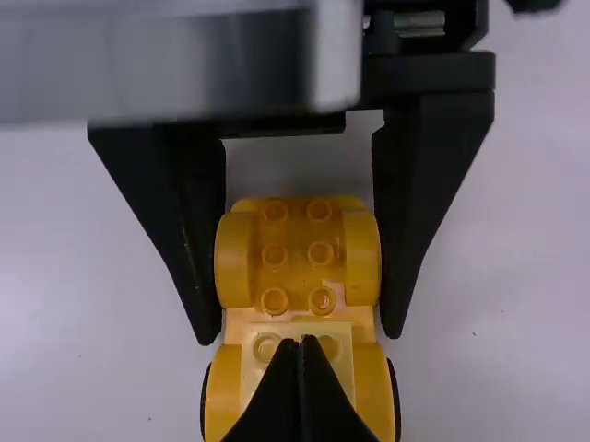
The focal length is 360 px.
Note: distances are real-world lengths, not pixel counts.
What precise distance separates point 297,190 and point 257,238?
0.153 feet

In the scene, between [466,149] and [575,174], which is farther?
[575,174]

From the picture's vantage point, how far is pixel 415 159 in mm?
89

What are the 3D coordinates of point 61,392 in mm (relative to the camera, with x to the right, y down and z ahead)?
(-88, 63, 134)

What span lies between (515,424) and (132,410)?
0.439 ft

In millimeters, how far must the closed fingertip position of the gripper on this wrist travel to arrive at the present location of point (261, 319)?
19

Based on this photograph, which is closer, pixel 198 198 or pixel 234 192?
pixel 198 198

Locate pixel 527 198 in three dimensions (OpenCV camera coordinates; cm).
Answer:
(9.3, -1.1, 14.4)

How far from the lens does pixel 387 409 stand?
95mm

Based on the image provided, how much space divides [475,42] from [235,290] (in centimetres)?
8.8

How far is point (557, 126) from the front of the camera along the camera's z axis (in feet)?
0.504

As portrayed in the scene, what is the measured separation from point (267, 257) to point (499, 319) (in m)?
0.089

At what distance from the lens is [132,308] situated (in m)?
0.142

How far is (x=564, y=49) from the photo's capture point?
16.6 cm

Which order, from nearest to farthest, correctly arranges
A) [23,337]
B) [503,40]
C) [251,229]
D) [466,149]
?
1. [466,149]
2. [251,229]
3. [23,337]
4. [503,40]

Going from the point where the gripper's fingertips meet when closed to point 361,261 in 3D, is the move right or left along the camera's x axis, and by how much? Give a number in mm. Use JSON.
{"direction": "right", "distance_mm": 18}

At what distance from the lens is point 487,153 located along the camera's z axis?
152 millimetres

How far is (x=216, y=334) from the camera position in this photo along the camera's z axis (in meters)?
0.127

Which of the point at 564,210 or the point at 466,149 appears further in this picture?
the point at 564,210

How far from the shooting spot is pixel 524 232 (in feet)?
0.460

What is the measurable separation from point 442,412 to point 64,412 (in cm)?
13.5

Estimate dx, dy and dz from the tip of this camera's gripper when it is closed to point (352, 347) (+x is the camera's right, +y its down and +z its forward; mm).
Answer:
(15, -1, 5)

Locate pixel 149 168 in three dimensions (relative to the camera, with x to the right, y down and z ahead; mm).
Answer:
(-36, -14, 90)

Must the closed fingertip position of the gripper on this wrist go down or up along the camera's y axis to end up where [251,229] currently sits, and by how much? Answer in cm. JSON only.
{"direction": "up", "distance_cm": 3.3}

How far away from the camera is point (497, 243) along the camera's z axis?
14.0 cm

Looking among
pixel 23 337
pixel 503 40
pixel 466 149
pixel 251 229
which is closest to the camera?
pixel 466 149
